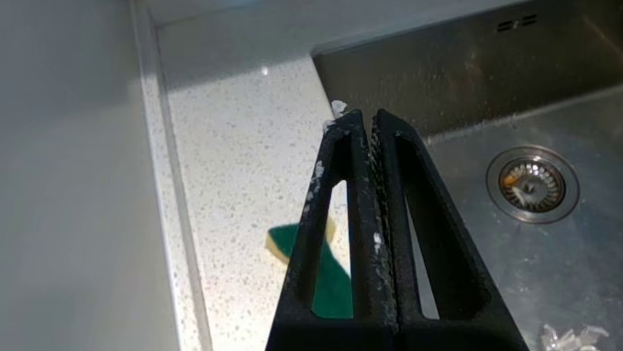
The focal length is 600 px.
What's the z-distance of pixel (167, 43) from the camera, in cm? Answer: 61cm or so.
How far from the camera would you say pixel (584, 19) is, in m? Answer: Roughly 0.68m from the viewpoint.
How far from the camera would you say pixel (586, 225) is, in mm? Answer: That's 707mm.
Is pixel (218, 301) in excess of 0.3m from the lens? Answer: yes
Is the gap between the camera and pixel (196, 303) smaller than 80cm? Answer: yes
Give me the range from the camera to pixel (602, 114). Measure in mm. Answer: It's about 783mm away.
